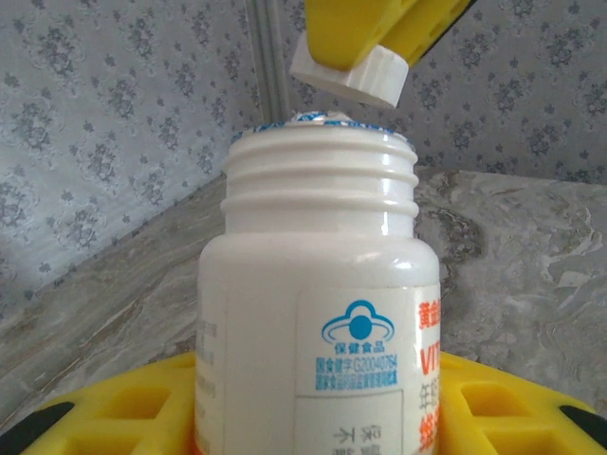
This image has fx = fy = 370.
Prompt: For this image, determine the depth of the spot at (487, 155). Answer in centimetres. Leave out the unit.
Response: 61.6

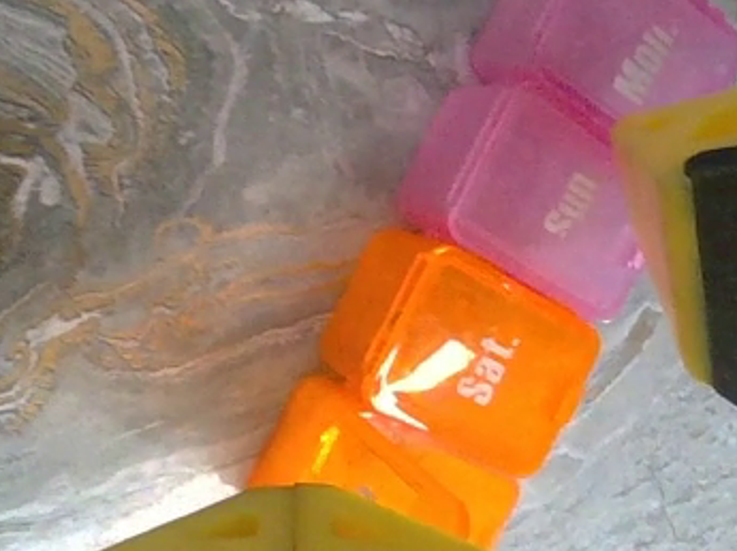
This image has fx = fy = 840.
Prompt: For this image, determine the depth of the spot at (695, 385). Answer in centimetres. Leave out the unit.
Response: 19.3

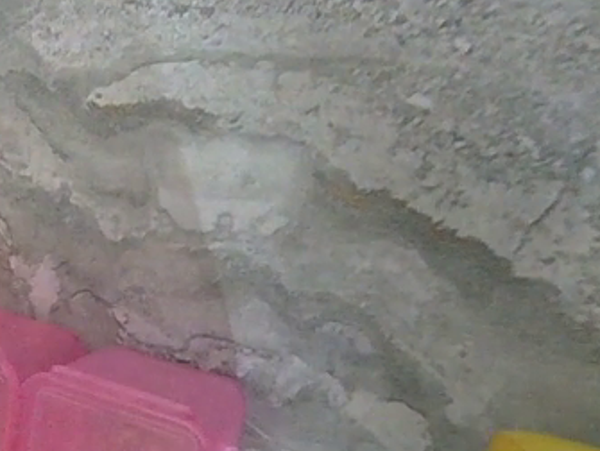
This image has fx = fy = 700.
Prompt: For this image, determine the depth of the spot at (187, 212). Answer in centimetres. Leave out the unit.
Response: 10.9

